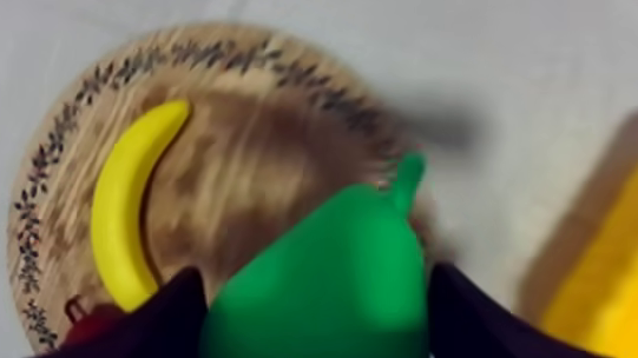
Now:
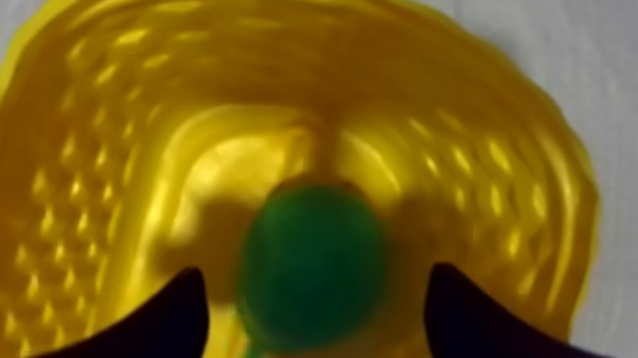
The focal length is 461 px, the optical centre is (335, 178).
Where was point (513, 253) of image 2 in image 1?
out of view
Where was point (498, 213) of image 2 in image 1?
out of view
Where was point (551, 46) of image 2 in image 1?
out of view
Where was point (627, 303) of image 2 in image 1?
out of view
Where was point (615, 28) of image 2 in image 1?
out of view
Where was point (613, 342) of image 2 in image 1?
out of view
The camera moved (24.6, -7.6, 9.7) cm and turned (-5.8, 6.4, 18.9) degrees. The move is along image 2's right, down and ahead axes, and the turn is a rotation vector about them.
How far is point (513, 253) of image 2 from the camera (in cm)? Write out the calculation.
Same point in image 1: out of view, so can't triangulate
Depth ≈ 14.8 cm
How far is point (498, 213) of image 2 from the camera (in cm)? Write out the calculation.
Same point in image 1: out of view, so can't triangulate
Depth ≈ 15.6 cm
